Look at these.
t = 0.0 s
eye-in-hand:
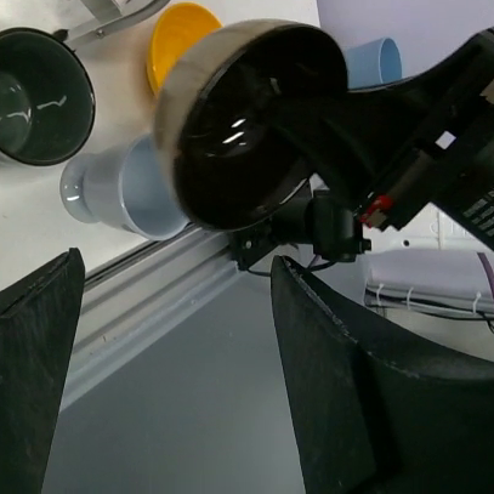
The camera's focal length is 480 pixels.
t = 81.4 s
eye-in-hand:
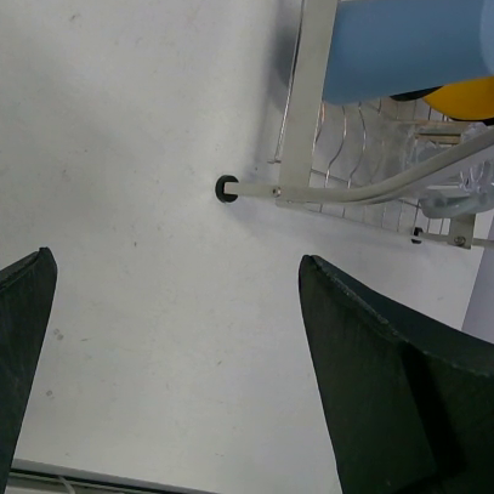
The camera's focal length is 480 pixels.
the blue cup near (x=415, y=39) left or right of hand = right
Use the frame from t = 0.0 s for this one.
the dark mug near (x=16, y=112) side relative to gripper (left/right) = left
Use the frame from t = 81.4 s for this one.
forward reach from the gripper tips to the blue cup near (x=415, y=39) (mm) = 221
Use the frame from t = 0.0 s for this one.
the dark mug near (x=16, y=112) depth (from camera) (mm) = 381
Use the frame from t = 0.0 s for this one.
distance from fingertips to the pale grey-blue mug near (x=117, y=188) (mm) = 209
